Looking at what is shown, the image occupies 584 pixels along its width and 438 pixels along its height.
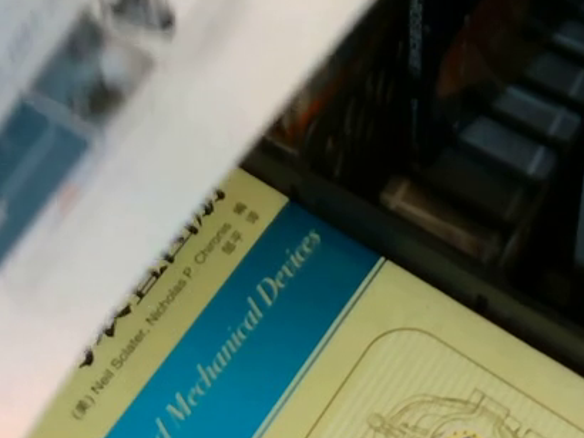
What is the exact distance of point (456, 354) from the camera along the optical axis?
304mm

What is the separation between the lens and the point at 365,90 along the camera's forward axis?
33.9 cm

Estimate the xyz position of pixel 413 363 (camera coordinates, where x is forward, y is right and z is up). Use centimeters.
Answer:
(30.4, 4.3, -5.1)

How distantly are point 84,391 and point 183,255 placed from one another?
0.199 feet

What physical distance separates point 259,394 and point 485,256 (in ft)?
0.434

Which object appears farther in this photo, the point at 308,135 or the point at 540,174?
the point at 540,174

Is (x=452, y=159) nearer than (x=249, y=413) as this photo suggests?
No

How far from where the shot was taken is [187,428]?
0.302 m

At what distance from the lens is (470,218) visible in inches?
15.36

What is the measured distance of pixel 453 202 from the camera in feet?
1.292

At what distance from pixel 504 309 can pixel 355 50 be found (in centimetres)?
10.8

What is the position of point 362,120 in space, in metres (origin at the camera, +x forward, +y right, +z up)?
(0.347, 0.028, 0.040)

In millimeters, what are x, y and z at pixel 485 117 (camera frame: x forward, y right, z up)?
(412, 92, 49)

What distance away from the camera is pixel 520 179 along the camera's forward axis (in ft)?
1.300

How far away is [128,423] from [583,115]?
0.816ft

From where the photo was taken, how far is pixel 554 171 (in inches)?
11.33

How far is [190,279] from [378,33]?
11.6 centimetres

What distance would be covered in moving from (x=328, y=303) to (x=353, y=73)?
87mm

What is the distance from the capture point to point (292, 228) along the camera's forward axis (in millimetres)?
330

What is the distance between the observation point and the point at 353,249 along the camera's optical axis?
32.4cm
